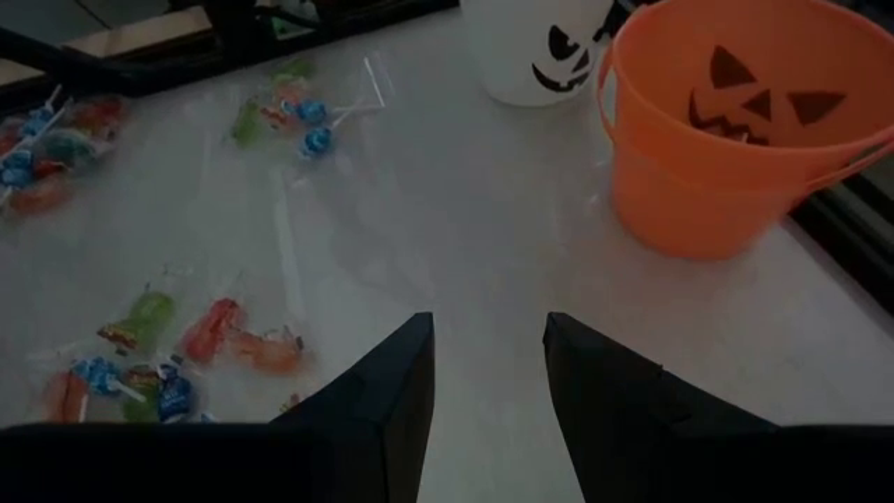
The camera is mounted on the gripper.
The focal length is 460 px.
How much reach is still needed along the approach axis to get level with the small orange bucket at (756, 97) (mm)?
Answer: 235 mm.
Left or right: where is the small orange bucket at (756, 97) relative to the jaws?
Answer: Right.
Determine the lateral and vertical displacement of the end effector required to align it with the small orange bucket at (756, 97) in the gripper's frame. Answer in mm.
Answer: Right 201 mm and up 47 mm.
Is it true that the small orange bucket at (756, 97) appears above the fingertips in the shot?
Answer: Yes.
